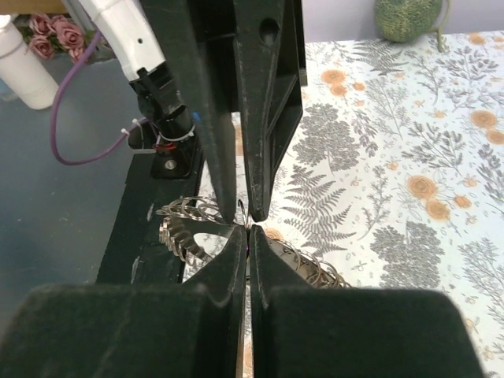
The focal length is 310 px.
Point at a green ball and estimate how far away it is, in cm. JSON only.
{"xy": [402, 20], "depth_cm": 56.2}
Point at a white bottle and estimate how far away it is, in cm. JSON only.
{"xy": [24, 72], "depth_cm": 59.0}
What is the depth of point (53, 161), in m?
0.568
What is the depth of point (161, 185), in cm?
50.7
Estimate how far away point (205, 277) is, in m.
0.084
